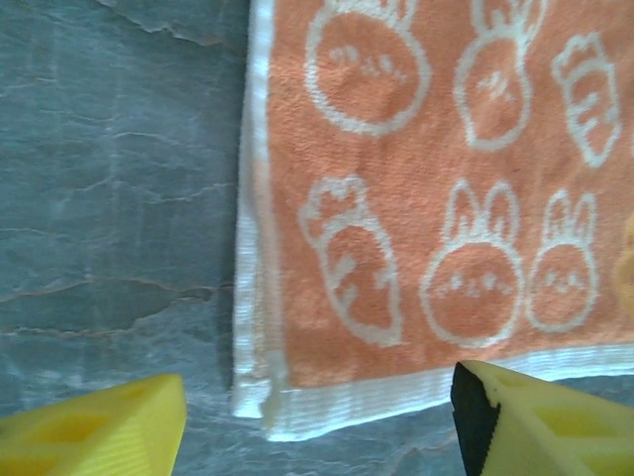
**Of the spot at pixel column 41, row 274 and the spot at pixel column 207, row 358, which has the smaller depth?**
The spot at pixel column 41, row 274.

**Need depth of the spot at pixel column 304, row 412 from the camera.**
Around 0.142 m.

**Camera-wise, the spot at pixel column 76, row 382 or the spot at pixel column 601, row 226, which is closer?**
The spot at pixel column 76, row 382.

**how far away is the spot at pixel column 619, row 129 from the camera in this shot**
Around 0.196 m.

